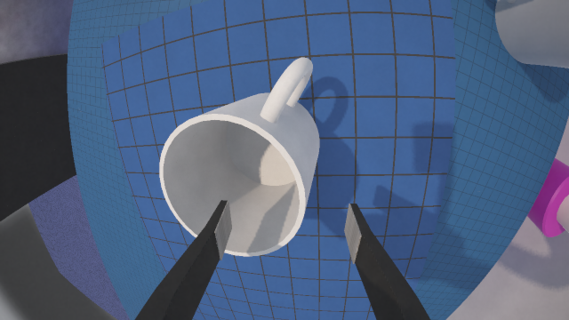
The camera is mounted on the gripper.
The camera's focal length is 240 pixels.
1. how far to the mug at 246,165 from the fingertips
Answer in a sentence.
The straight-line distance between the gripper tips and the mug at 246,165 is 9.8 cm.
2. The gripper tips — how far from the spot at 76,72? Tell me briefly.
Distance from the fingertips to the spot at 76,72: 35.2 cm.
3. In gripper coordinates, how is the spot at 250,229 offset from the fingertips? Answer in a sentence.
Your fingertips get to the spot at 250,229 if you move the hand 2.7 cm left, 2.4 cm down and 1.6 cm forward.
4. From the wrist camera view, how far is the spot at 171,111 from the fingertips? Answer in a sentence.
The separation between the fingertips and the spot at 171,111 measures 16.8 cm.
